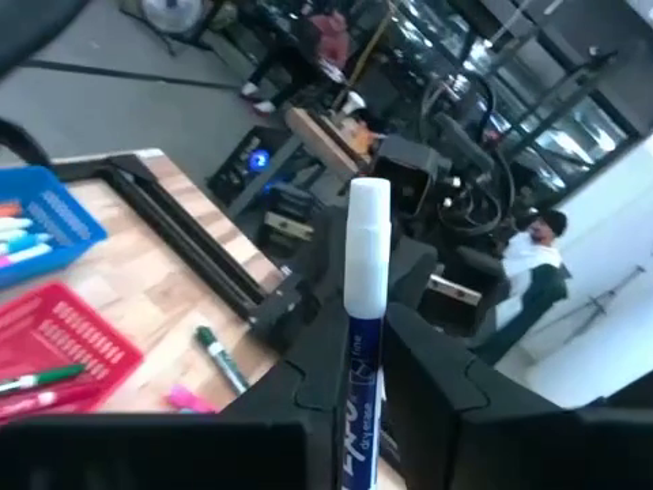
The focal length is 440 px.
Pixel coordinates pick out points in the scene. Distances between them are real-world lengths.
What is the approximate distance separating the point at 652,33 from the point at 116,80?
13.180ft

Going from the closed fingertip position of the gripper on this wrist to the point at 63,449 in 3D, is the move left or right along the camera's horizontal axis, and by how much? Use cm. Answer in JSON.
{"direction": "left", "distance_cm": 3.2}

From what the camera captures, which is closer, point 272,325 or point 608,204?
point 272,325

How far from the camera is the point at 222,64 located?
188.16 inches

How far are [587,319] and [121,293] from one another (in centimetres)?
412.8

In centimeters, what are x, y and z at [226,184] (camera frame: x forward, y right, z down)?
(260.4, -59.1, -35.6)

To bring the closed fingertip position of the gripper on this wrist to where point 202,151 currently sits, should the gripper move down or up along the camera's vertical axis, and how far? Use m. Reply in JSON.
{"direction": "up", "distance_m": 0.655}

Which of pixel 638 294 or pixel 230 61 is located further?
pixel 230 61

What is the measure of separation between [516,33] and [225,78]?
2783 millimetres

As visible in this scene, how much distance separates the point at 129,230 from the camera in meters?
0.611

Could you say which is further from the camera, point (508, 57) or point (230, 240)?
point (508, 57)

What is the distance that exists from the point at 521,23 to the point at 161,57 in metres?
3.103

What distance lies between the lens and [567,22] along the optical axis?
11.987ft

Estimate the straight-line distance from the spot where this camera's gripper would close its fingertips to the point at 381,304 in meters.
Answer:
0.013

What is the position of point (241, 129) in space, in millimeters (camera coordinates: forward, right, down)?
(3809, -735, -990)

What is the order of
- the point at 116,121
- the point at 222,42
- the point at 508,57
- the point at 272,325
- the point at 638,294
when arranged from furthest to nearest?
the point at 222,42
the point at 508,57
the point at 638,294
the point at 116,121
the point at 272,325

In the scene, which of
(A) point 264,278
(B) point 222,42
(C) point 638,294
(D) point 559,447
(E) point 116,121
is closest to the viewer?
(D) point 559,447

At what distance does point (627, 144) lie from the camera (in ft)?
11.611

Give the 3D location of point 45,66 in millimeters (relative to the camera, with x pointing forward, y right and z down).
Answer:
(2408, -1546, -983)

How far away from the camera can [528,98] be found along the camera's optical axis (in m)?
3.861

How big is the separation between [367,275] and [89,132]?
8.381 ft

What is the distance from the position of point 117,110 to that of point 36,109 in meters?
0.560

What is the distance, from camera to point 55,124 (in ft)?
6.901

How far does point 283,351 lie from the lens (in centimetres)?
64.4

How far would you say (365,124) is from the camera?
2281 mm

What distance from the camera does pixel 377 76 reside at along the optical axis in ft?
13.465

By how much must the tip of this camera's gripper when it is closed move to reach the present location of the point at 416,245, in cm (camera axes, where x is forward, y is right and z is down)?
(19.6, 5.2, -2.0)
